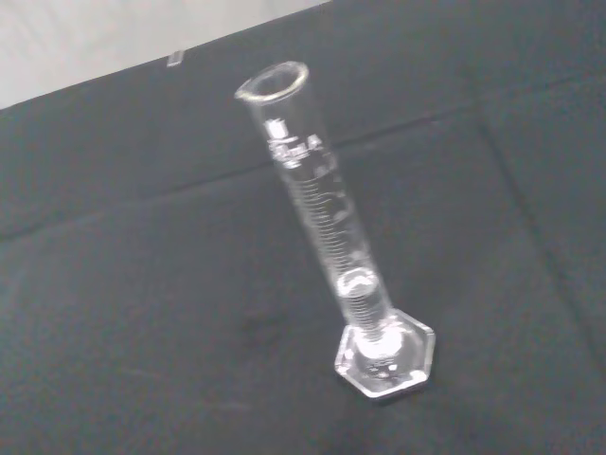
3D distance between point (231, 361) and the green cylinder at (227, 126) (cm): Not found
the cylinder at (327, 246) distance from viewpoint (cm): 29
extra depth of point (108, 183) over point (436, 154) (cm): 14
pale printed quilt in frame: No
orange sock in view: No
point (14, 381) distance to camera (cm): 45
